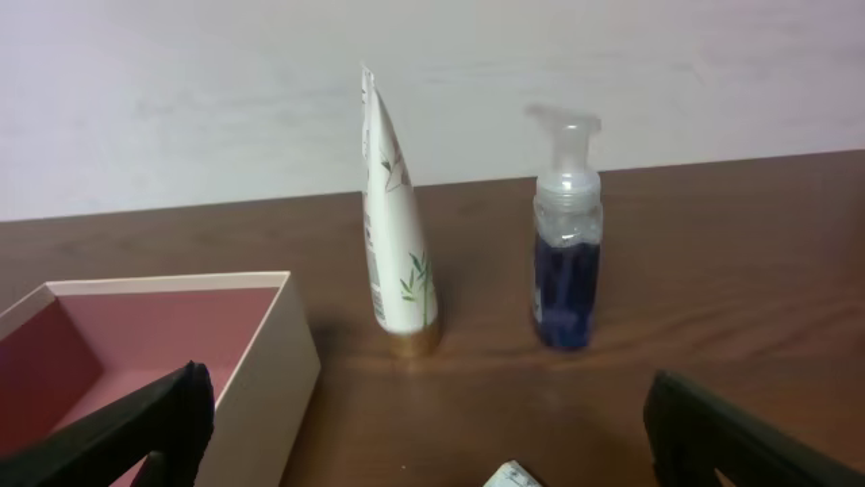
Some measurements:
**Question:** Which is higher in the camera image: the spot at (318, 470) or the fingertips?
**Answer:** The fingertips are higher in the camera image.

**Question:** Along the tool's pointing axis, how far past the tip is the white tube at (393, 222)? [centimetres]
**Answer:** Still 19.6 centimetres.

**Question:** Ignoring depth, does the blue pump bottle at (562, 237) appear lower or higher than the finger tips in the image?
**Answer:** The blue pump bottle at (562, 237) is higher in the image.

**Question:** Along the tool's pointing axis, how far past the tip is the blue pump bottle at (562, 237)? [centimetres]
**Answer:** Still 18.9 centimetres.

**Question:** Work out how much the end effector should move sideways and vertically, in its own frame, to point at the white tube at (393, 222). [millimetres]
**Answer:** Aligning the claw with the white tube at (393, 222) in the gripper's frame takes 24 millimetres left and 37 millimetres down.

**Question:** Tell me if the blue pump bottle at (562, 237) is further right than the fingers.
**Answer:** yes

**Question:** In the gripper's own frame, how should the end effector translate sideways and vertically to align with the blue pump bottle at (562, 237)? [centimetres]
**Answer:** The gripper should go 8.6 centimetres right and 4.4 centimetres down.

